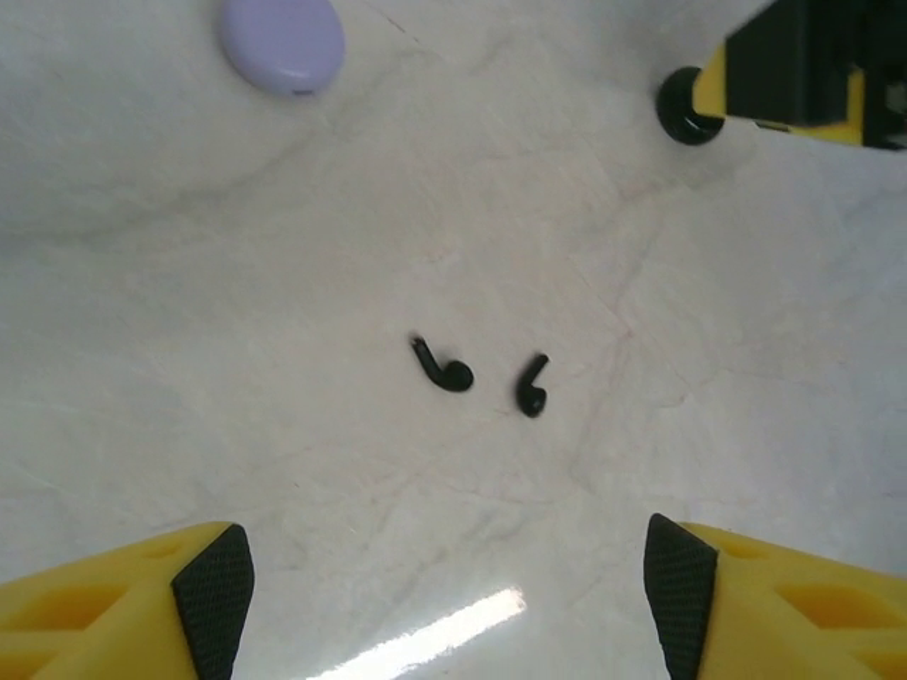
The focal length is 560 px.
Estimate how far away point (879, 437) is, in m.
0.432
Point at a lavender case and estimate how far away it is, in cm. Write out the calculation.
Location: (281, 40)
Endpoints: (223, 48), (345, 48)
Span in the image = 345 − 223 = 122 px
Actual span ≈ 4.8 cm
Distance from the camera = focal length × actual span / span in the image = 560 × 4.8 / 122 = 22.0 cm
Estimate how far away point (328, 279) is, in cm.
23.4
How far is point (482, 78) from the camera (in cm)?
28.6
